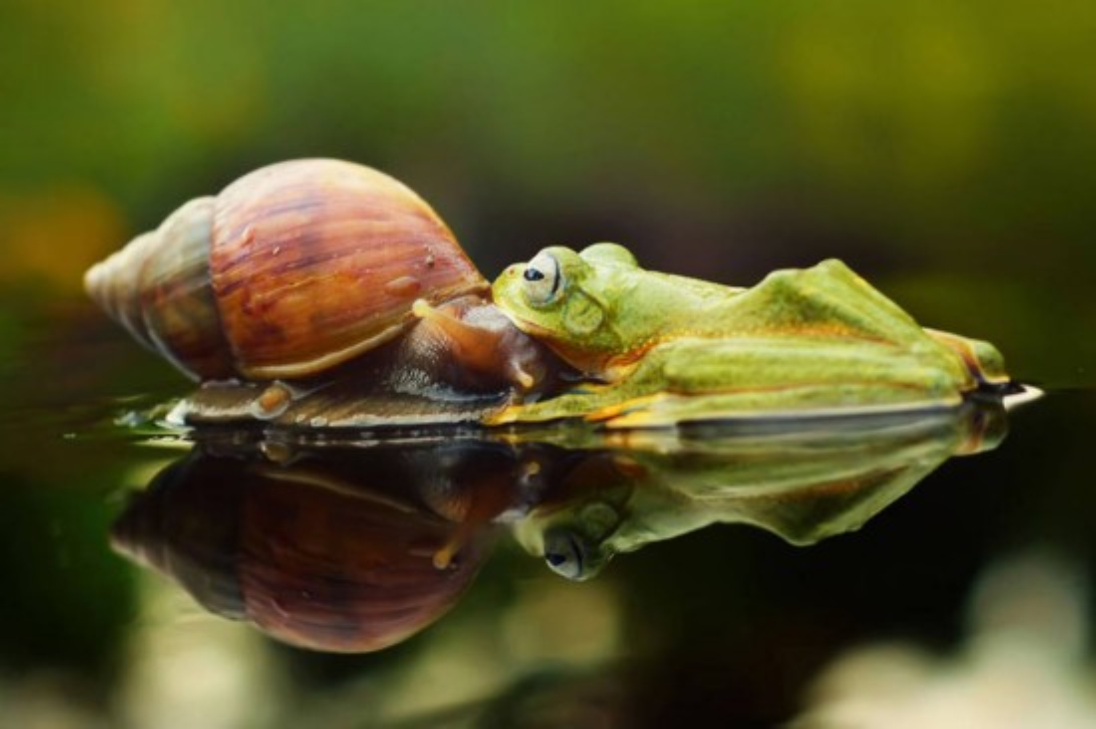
Tell me how far into the scene the frog at (726, 343) sits, measured from the camera. Round it.
33 centimetres.
Estimate the distance that separates the snail shell at (283, 271) and the frog at (726, 343). Round it.
7 centimetres.
Is the breadth of the snail shell at (283, 271) smaller than 1 centimetre? (Y/N)
N.
What is the length of the frog at (726, 343) at its widest or tallest, whichever is longer? Round it.
8 centimetres.
Find the distance between the snail shell at (283, 271) and the camera. Round it.
36 centimetres.
